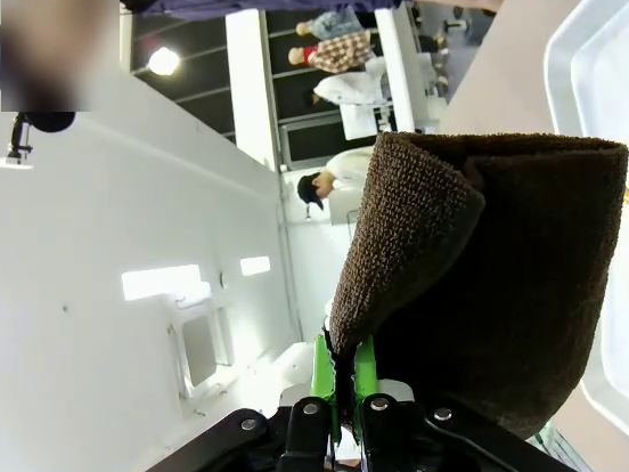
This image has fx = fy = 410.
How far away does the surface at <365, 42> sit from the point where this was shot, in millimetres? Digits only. 4012
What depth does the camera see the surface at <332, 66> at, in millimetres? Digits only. 4070
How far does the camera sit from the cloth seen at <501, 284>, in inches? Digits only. 4.9
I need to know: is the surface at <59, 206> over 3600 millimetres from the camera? no
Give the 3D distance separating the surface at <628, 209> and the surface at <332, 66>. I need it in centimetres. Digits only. 416.4
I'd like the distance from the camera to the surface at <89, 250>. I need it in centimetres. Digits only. 217.0
